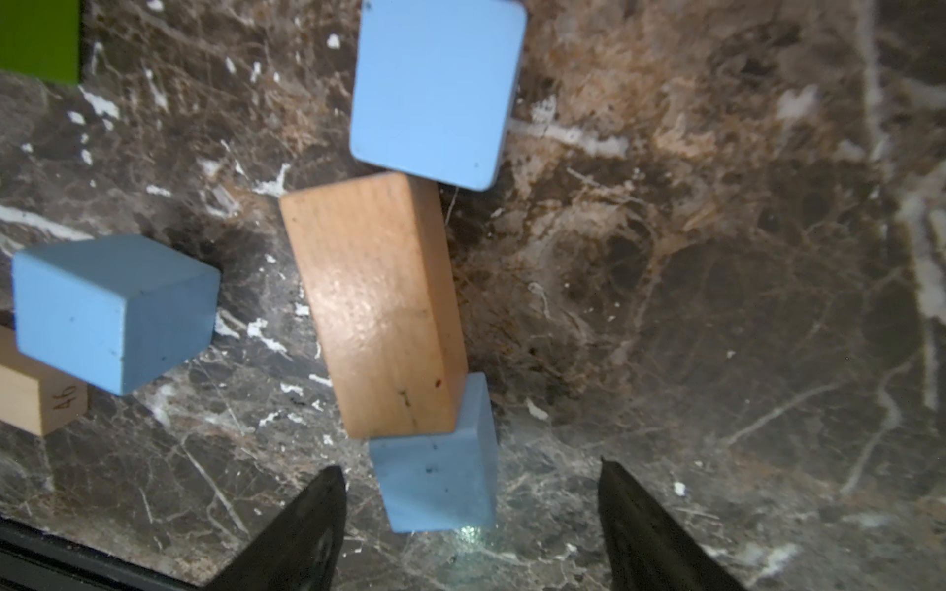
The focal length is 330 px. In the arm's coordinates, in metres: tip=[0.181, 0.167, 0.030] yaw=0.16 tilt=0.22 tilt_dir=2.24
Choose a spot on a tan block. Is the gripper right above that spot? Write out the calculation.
Tan block: pixel (373, 301)
Spot straight below the gripper: (472, 481)
Gap right in the picture ≈ -0.023 m
Gap up in the picture ≈ 0.051 m
Picture right, in the arm's axes = (cos(yaw), sin(yaw)) = (cos(0.16), sin(0.16)) = (0.987, 0.159)
Picture up, in the arm's axes = (-sin(yaw), cos(yaw)) = (-0.159, 0.987)
Move = gap right * picture right + gap up * picture up = -0.023 * (0.987, 0.159) + 0.051 * (-0.159, 0.987) = (-0.031, 0.047) m
New position = tip + move = (0.181, 0.167) + (-0.031, 0.047) = (0.150, 0.214) m
Length of the move = sqrt((-0.031)^2 + 0.047^2) = 0.056 m
Lined up (within 0.02 m)? 0.056 >= 0.02, so no
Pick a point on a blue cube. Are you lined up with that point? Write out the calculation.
Blue cube: pixel (434, 459)
Spot straight below the gripper: (472, 481)
Gap right in the picture ≈ -0.009 m
Gap up in the picture ≈ 0.011 m
Picture right, in the arm's axes = (cos(yaw), sin(yaw)) = (cos(0.16), sin(0.16)) = (0.987, 0.159)
Picture up, in the arm's axes = (-sin(yaw), cos(yaw)) = (-0.159, 0.987)
Move = gap right * picture right + gap up * picture up = -0.009 * (0.987, 0.159) + 0.011 * (-0.159, 0.987) = (-0.011, 0.009) m
New position = tip + move = (0.181, 0.167) + (-0.011, 0.009) = (0.170, 0.176) m
Length of the move = sqrt((-0.011)^2 + 0.009^2) = 0.014 m
Lined up (within 0.02 m)? 0.014 < 0.02, so yes
